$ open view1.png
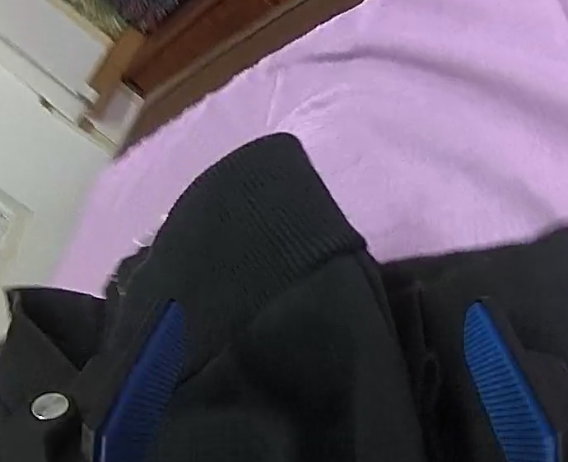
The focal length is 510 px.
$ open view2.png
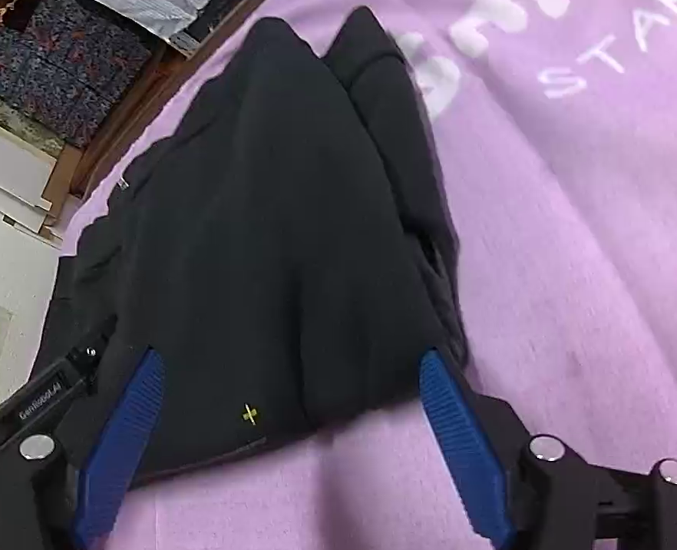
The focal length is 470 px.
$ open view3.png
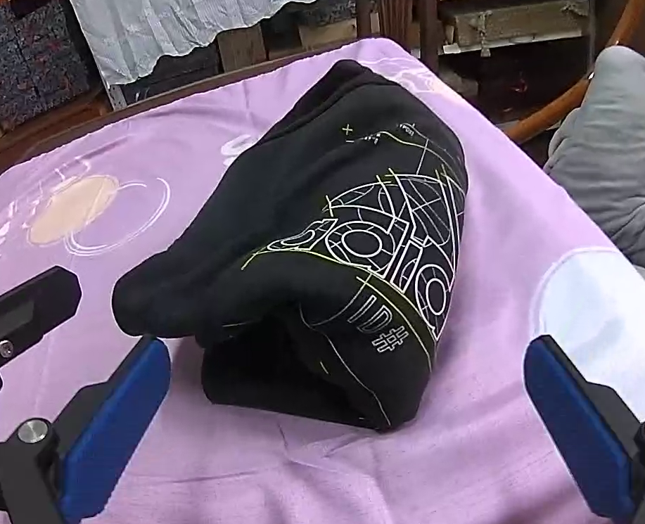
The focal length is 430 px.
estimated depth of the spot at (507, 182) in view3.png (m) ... 0.349
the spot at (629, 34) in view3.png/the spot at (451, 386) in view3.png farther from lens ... spot at (629, 34) in view3.png
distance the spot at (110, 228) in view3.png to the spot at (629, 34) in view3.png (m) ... 0.895
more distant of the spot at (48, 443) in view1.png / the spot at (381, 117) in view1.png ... spot at (381, 117) in view1.png
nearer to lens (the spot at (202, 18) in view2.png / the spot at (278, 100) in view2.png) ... spot at (278, 100) in view2.png
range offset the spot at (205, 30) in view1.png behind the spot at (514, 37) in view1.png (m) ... 0.990
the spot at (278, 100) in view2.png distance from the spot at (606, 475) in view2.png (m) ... 0.189
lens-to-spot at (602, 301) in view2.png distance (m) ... 0.120
